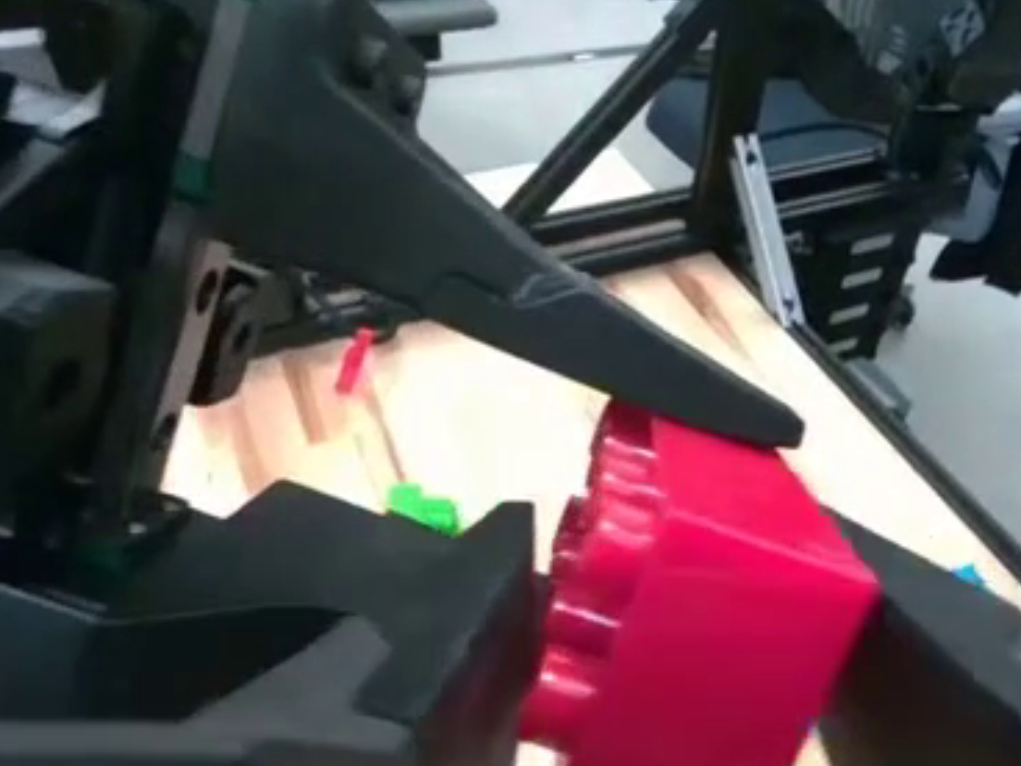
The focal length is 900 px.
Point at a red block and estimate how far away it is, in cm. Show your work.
Location: (714, 584)
Endpoints: (552, 598), (827, 695)
Apparent size = √((827 - 552)² + (695 - 598)²) = 292 px
Real size ≈ 2.6 cm
Depth = focal length · real size / apparent size = 900 · 2.6 / 292 = 8.0 cm
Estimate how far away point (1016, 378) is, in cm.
190.5
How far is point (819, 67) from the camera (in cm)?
162.0
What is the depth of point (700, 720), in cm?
7.9
